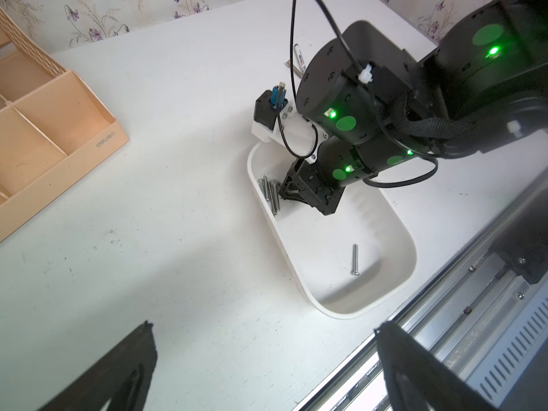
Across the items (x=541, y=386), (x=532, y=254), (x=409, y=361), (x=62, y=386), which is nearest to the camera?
(x=409, y=361)

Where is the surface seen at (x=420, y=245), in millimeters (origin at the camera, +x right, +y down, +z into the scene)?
(230, 59, 367)

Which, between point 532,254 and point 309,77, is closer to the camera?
point 309,77

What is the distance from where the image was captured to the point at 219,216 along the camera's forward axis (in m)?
0.348

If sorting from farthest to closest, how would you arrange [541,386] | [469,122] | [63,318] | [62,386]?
[541,386], [63,318], [62,386], [469,122]

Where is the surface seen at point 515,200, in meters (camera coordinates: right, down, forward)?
(0.433, -0.008, 0.420)

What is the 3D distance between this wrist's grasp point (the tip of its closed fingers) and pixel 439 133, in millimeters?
166

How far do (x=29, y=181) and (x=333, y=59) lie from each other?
1.345 feet

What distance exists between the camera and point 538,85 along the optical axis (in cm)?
13.2

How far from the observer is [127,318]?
0.286 metres

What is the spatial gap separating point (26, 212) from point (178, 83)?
31.0cm

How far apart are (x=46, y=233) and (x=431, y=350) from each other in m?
0.542

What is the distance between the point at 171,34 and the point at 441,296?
68.7 cm

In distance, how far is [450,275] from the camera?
0.355 meters

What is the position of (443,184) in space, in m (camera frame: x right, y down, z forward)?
(0.302, -0.036, 0.418)

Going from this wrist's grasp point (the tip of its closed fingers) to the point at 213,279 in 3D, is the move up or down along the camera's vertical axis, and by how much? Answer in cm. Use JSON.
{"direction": "down", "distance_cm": 4.5}

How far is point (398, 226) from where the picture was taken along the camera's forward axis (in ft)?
1.046

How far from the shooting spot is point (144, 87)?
1.412 ft

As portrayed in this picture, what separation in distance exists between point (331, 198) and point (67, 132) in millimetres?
404

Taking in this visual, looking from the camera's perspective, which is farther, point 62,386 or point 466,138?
point 62,386

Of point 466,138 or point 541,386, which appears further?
point 541,386

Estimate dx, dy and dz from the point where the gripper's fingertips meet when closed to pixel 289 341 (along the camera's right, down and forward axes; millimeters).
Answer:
(22, 113, 200)

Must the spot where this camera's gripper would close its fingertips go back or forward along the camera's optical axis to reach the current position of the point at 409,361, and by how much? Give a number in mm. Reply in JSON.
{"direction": "back", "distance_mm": 19}

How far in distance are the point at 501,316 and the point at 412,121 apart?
34.7 centimetres

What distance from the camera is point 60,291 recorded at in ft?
0.945

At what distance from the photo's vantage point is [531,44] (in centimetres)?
12.8

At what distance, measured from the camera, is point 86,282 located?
295 millimetres
